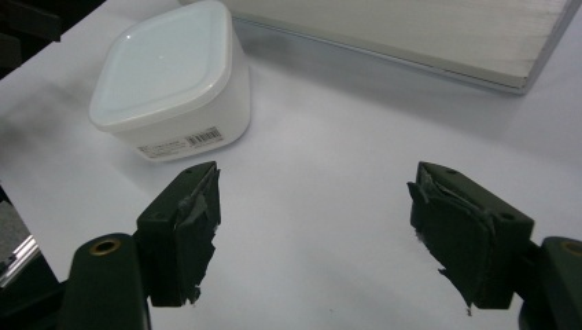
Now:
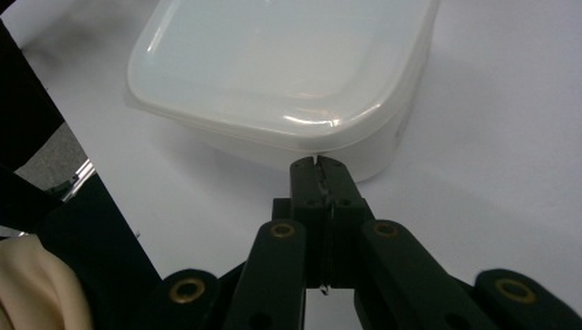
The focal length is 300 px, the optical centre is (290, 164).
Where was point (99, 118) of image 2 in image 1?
[50, 209]
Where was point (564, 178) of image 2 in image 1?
[380, 245]
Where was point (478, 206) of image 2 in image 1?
[331, 269]
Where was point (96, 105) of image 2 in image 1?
[49, 197]
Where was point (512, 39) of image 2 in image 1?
[354, 149]
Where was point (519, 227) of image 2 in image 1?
[355, 281]
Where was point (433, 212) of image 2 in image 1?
[303, 275]
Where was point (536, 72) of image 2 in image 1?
[366, 172]
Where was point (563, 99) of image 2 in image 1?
[381, 191]
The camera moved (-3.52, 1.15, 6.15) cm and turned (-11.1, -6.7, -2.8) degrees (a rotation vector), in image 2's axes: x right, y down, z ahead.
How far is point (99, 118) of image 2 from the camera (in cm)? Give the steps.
Same point in image 1: (50, 209)
Lens distortion: small
Corrected for the turn = (50, 209) rotated by (11.1, 6.7, 2.8) degrees = (104, 139)
Parallax in y = 139 − 118 = 21 px
Pixels from centre = 139 − 164 = -25 px
Depth = (focal length × move down − pixels from centre × move ahead) / parallax = (300 × 1.15 − (-25) × 6.15) / 21 = (345 − (-153.75)) / 21 = 498.75 / 21 = 23.8 cm
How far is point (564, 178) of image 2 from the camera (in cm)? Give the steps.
Same point in image 1: (380, 245)
Lens distortion: small
Corrected for the turn = (380, 245) rotated by (11.1, 6.7, 2.8) degrees = (413, 192)
Parallax in x = 413 − 564 = -151 px
Pixels from centre = 413 − 290 = 123 px
Depth = (focal length × move right − pixels from centre × move ahead) / parallax = (300 × (-3.52) − 123 × 6.15) / (-151) = (-1056 − 756.45) / (-151) = -1812.45 / (-151) = 12.0 cm
